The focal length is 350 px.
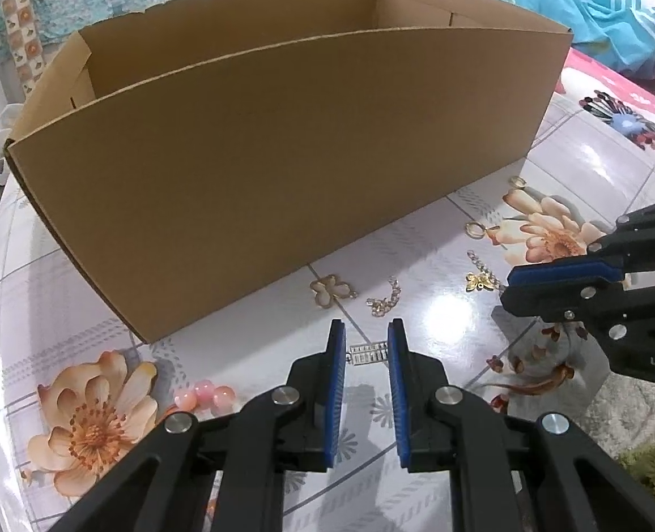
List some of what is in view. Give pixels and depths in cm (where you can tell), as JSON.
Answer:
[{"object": "large open cardboard box", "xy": [275, 157], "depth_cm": 11.4}, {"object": "flower-shaped charm", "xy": [331, 290], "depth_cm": 16.8}, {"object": "small silver pendant", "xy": [366, 355], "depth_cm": 14.8}, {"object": "short chain", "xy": [385, 304]}]

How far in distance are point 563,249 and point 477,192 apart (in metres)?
0.069

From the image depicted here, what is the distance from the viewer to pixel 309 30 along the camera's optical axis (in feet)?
0.919

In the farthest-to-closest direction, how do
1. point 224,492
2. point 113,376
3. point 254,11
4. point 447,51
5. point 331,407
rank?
point 254,11 → point 113,376 → point 447,51 → point 331,407 → point 224,492

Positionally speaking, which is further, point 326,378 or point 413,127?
point 413,127

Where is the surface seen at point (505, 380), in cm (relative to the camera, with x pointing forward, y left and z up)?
(13.6, -7.8, -5.3)

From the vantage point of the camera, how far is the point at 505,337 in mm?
149

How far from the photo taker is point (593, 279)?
11.3cm

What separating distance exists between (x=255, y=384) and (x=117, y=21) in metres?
0.275

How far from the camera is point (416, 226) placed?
7.59 inches

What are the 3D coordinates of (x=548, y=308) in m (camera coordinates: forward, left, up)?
(0.128, -0.095, -0.020)

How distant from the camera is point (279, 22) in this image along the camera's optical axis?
0.260 meters

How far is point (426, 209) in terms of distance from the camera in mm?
201

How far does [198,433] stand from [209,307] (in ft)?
0.296

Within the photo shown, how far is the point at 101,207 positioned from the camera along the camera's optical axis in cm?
8.9

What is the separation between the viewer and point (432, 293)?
6.53 inches

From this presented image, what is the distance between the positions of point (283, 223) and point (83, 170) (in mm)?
82

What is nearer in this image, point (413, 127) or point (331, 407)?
point (331, 407)
